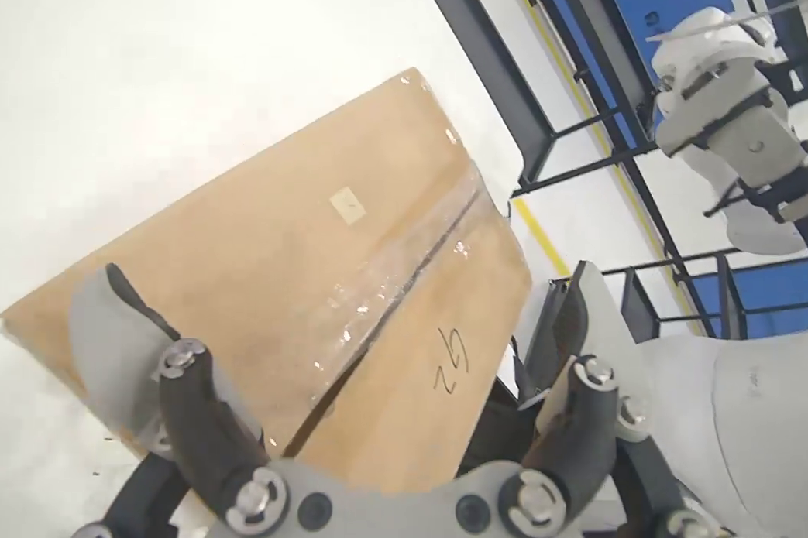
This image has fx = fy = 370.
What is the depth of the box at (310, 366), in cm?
19.8
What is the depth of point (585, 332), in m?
0.099
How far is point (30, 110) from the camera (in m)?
0.256
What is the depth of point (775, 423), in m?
0.331
